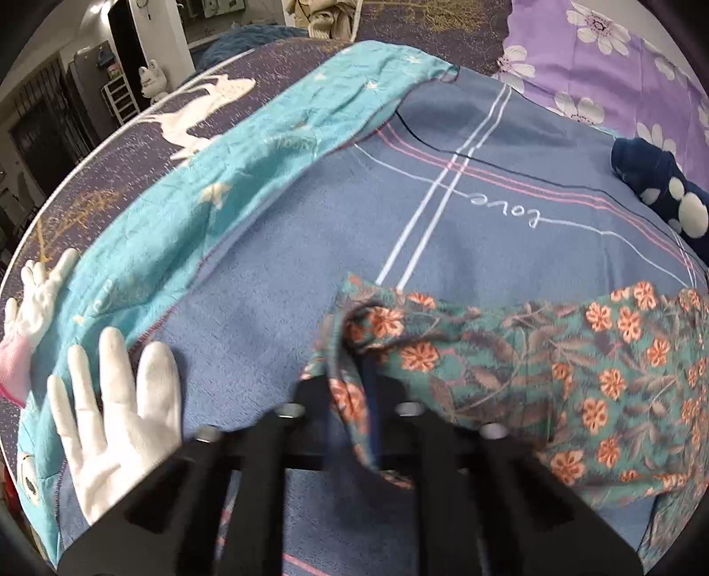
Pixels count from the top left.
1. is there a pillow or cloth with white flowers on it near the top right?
yes, there's a purple one with white flowers at the top right.
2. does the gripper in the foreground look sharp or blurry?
a bit blurry
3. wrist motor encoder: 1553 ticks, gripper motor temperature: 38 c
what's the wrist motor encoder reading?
1553 ticks
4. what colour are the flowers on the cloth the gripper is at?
orange
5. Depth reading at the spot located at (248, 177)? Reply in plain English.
The z-distance from the camera to the spot located at (248, 177) is 18.8 centimeters.
